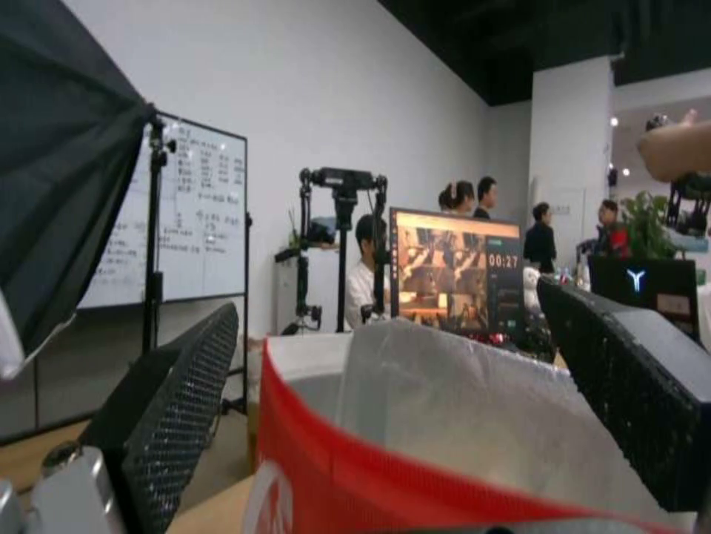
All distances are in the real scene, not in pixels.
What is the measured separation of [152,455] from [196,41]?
271.9 centimetres

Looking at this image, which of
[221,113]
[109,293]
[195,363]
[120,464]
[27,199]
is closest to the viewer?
[120,464]

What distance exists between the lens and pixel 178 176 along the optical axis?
7.563 feet

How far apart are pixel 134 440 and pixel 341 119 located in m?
3.39

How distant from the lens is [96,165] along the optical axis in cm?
73.5

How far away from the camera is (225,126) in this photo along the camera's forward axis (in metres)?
2.52

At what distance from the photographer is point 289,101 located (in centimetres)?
287.9

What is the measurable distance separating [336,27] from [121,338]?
2535mm

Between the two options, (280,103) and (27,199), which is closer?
(27,199)

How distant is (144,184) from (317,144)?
1417 mm

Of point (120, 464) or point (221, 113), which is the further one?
point (221, 113)

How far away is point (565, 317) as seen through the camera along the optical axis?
10.5 cm

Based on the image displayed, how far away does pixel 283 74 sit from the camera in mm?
2823

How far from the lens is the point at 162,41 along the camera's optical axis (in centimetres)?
217.3

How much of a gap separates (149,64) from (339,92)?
1591 mm

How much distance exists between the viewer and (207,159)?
2432 mm

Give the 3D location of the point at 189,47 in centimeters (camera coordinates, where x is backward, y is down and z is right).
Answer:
(-229.9, -107.8, -105.1)

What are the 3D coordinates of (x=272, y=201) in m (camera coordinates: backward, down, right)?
(-2.817, -0.406, -0.632)

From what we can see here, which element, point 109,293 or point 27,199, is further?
point 109,293

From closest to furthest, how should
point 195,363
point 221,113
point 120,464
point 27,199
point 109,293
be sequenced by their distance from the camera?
point 120,464 → point 195,363 → point 27,199 → point 109,293 → point 221,113

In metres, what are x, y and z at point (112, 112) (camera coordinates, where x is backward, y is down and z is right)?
(-0.770, -0.257, -0.519)

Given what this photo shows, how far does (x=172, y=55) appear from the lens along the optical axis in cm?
222.3

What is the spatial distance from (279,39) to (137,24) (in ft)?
3.38
